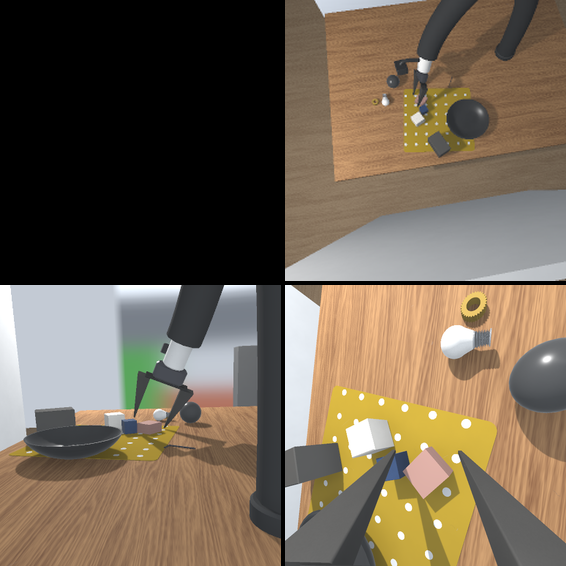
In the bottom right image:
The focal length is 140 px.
<question>Give the depth of the ball at (541,377) relative to the camera.</question>
<answer>3.7 in</answer>
<question>depth check: the bulb at (462,340) beyond the point at (311,348)?</question>
<answer>nope</answer>
<question>If you stretched a string from the ball at (541,377) straight to the gear at (473,301), how long would it be?</question>
<answer>5.2 in</answer>
<question>What depth would a depth sensor at the camera report for the block at (427,471)?</question>
<answer>6.2 in</answer>
<question>Is it the case that the point at (342,432) lies farther from the camera than the point at (449,444)?</question>
<answer>yep</answer>
